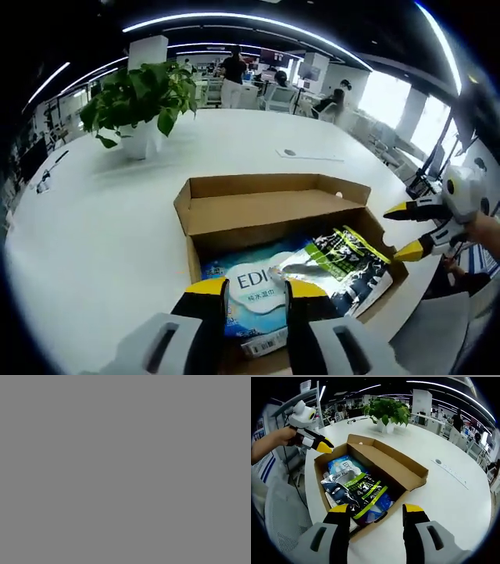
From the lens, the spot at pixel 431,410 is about 3210mm away.
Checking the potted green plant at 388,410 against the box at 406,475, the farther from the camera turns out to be the potted green plant.
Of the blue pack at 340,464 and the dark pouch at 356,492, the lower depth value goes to the dark pouch.
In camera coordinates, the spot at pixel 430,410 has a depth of 3190mm.
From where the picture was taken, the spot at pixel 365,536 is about 154mm away.
